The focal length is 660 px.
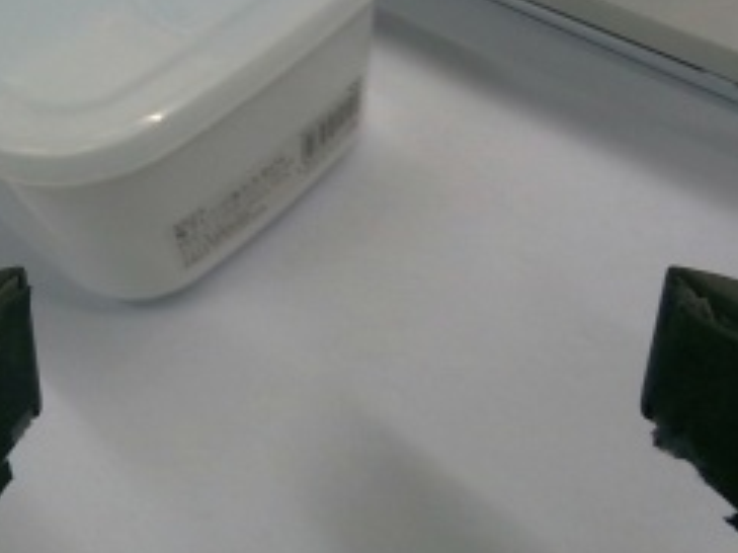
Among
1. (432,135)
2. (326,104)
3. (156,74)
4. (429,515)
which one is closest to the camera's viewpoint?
(156,74)

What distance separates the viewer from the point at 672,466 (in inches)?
6.10

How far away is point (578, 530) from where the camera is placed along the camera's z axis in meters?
0.146

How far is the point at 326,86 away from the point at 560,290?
0.261ft

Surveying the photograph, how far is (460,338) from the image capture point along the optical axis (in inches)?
6.69

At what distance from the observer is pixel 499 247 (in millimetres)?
185

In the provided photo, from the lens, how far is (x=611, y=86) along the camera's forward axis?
22.1cm

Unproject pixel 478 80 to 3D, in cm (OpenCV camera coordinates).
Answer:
(3.5, -6.5, 22.2)

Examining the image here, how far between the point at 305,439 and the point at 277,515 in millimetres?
18

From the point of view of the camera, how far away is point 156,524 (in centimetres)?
14.2

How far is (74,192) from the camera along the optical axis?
12.4cm

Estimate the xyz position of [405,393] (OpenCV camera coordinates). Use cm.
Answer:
(0.8, 2.8, 16.1)

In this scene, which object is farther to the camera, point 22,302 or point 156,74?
point 156,74

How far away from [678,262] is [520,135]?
58 mm

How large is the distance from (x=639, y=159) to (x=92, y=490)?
0.175m

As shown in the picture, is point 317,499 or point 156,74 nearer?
point 156,74

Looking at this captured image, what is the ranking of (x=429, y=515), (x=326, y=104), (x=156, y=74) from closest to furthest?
1. (x=156, y=74)
2. (x=429, y=515)
3. (x=326, y=104)

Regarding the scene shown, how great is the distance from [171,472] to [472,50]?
0.552 ft

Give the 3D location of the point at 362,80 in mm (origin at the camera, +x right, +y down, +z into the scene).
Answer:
(-2, -53, 177)

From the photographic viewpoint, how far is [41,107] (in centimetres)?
12.1

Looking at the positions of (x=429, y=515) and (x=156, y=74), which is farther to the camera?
(x=429, y=515)

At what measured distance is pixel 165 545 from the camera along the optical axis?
140mm

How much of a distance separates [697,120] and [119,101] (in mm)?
174
